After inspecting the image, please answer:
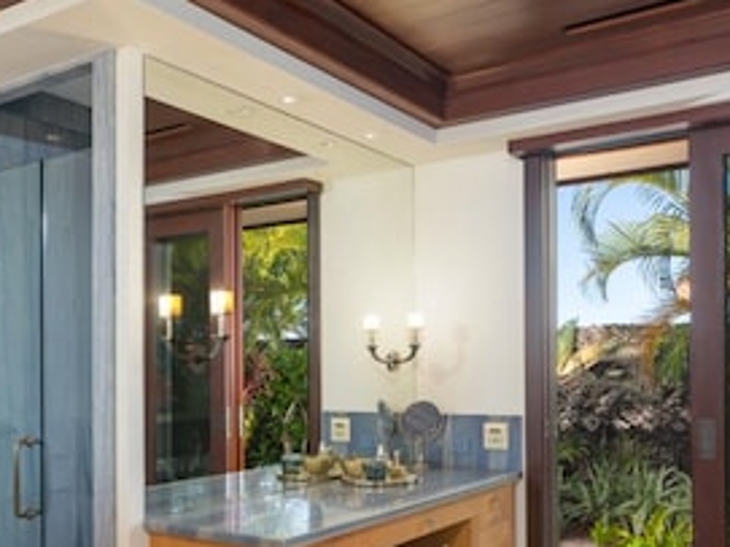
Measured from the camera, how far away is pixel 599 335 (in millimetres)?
4721

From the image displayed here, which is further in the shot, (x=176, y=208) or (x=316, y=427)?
(x=316, y=427)

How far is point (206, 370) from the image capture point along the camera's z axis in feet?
10.7

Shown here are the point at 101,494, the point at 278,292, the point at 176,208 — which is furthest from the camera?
the point at 278,292

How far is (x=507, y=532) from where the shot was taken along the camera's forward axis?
12.3 feet

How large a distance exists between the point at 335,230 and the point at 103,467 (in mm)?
1740

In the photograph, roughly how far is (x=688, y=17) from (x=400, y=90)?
113 cm

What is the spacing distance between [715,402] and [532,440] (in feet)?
2.72

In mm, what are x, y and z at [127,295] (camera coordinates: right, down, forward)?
(-781, 79, 2666)

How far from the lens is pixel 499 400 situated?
12.9ft

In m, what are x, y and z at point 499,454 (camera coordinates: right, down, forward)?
(0.65, 0.88, 3.88)

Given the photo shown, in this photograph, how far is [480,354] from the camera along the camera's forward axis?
13.2 ft

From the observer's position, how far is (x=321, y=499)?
120 inches

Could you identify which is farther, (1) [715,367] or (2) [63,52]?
(1) [715,367]

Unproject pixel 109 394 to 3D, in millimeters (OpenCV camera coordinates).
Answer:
(-836, 401, 2609)

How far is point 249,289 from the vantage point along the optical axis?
3.57 metres

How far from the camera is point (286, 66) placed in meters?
2.92

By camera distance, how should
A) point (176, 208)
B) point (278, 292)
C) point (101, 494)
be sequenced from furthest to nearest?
point (278, 292) > point (176, 208) > point (101, 494)

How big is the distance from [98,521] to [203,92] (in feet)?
5.12

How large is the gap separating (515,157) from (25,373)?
7.93 ft

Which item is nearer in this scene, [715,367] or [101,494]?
[101,494]

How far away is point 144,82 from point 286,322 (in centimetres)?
136

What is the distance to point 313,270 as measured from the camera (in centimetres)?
387
